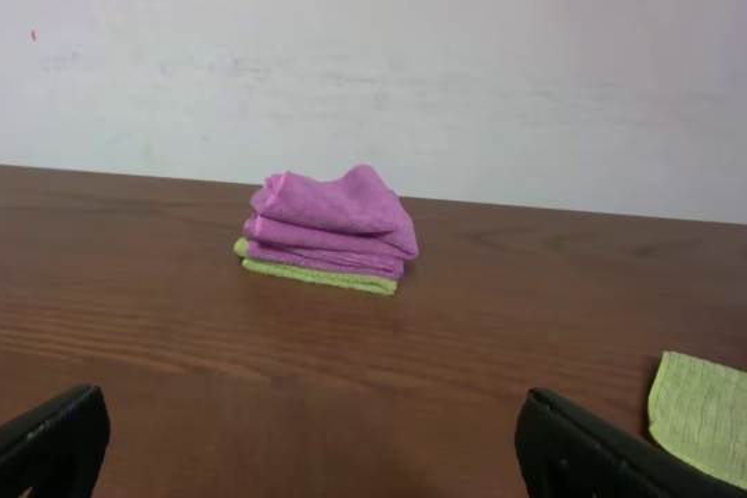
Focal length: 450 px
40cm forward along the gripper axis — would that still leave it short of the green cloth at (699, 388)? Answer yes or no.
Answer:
No.
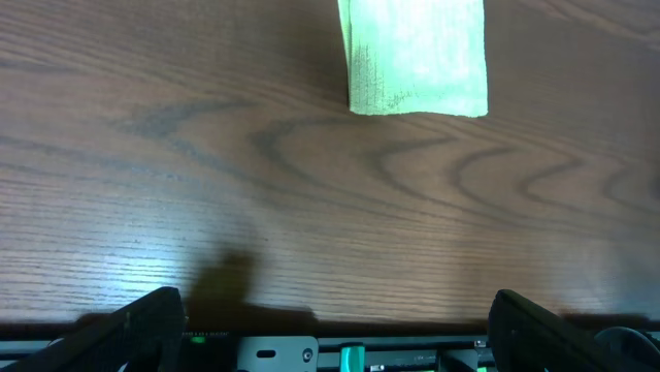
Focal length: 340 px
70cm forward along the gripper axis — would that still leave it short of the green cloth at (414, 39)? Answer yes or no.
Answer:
No.
